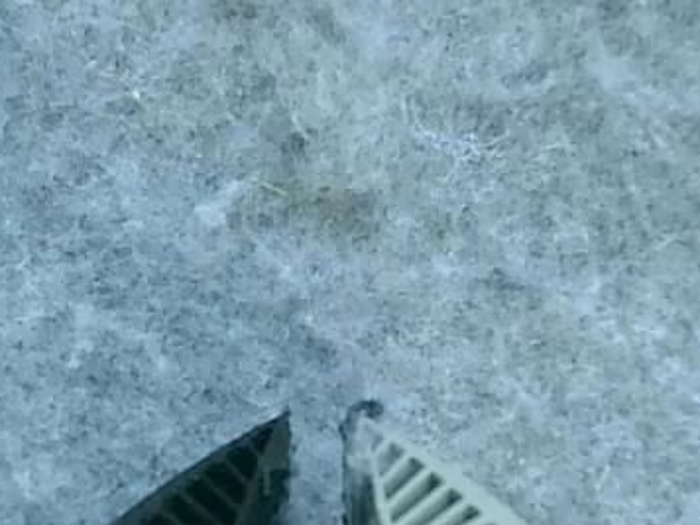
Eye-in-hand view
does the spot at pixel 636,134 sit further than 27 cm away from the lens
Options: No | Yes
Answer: No
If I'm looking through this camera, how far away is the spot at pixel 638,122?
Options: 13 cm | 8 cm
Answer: 13 cm
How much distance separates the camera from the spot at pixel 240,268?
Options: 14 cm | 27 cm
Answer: 14 cm
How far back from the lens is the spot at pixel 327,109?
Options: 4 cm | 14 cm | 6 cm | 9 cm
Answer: 14 cm
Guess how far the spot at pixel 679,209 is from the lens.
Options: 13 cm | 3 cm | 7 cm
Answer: 13 cm
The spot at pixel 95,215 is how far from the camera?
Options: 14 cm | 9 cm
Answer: 14 cm
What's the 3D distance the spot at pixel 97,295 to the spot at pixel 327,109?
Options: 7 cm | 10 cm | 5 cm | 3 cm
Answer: 5 cm
